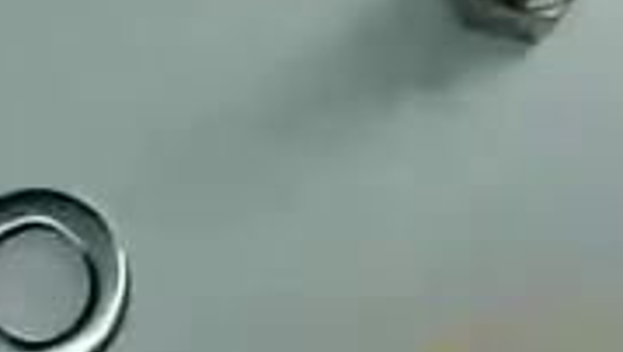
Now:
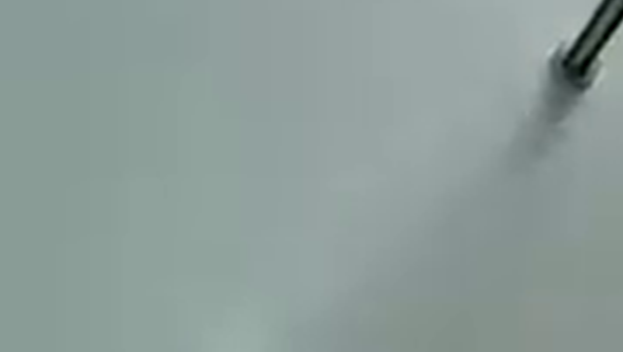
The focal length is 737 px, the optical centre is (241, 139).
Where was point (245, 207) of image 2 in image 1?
out of view
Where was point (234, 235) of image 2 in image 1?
out of view
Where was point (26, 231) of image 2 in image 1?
out of view
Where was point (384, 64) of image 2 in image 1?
out of view
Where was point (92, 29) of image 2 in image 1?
out of view
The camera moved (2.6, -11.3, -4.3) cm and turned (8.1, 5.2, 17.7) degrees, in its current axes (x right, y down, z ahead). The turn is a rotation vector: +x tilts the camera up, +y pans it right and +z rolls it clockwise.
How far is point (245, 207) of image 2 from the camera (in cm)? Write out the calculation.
Match in image 1: out of view, so can't triangulate
Depth ~ 22.9 cm
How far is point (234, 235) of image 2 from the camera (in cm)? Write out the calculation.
Match in image 1: out of view, so can't triangulate
Depth ~ 22.5 cm
